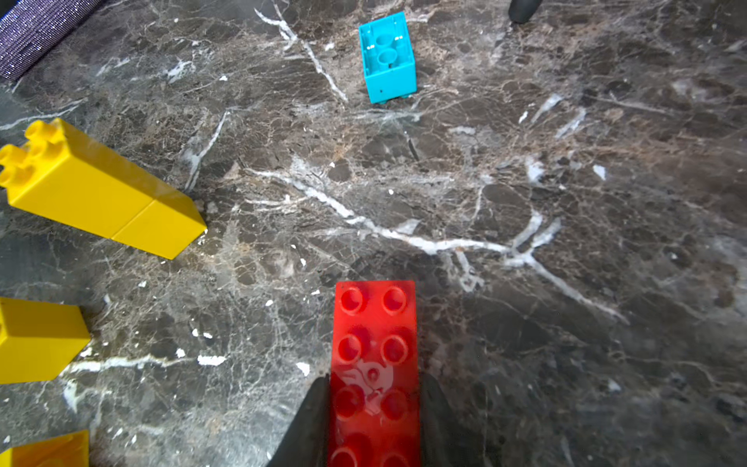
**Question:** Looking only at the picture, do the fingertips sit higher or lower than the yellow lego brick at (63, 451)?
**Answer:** higher

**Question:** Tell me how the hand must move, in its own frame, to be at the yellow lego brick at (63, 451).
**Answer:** left: 16.5 cm / down: 6.9 cm / forward: 1.4 cm

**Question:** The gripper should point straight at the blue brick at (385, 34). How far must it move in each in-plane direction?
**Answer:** right: 0.9 cm / up: 12.4 cm

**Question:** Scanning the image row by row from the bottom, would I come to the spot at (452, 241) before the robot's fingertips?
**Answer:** no

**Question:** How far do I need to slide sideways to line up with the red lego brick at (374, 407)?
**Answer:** right: 0.1 cm

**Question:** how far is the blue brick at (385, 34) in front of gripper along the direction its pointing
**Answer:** ~15.1 cm

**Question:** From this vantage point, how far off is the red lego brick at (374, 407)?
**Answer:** ~8.6 cm

